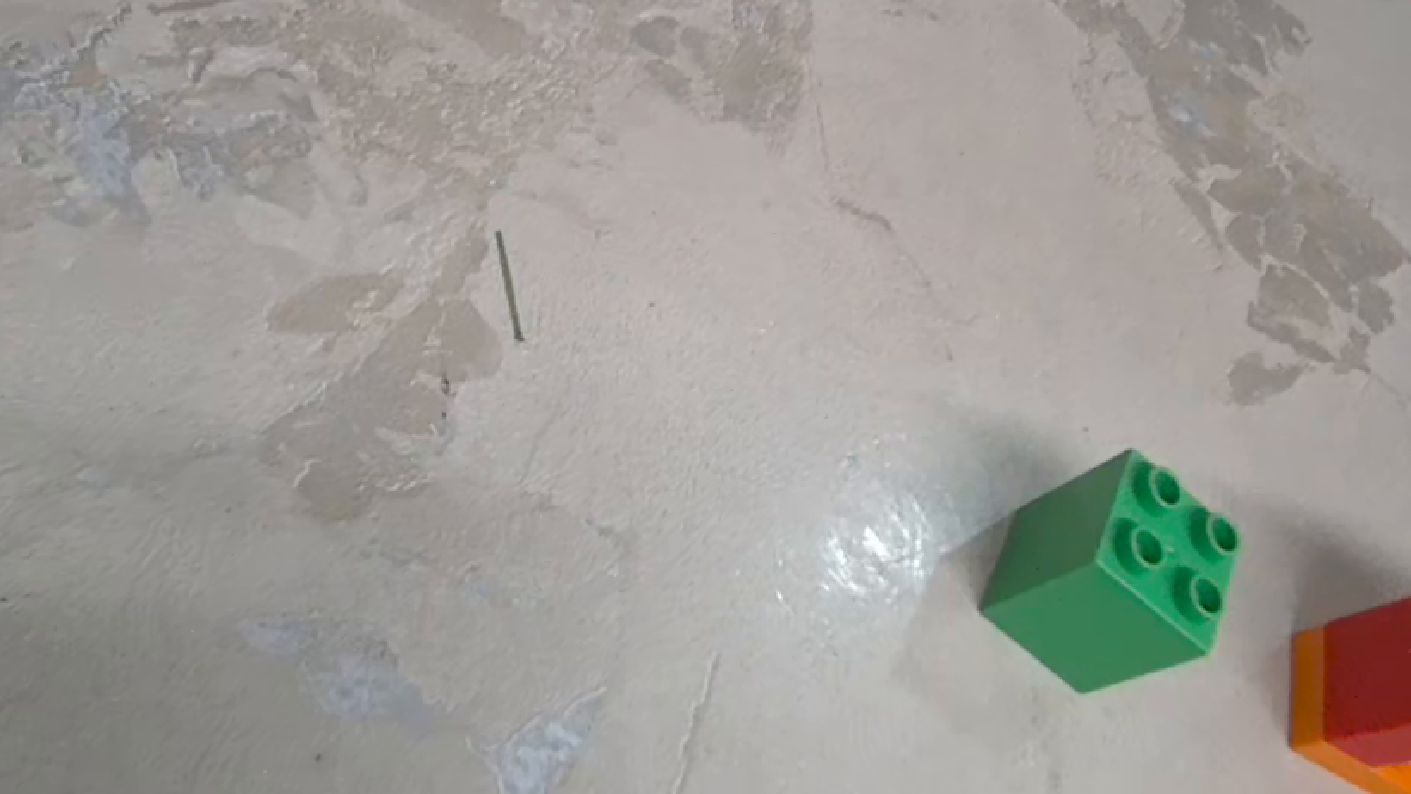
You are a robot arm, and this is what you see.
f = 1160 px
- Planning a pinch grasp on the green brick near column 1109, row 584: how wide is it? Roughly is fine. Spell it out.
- five centimetres
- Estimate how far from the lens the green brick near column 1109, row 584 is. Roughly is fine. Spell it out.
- twenty-four centimetres
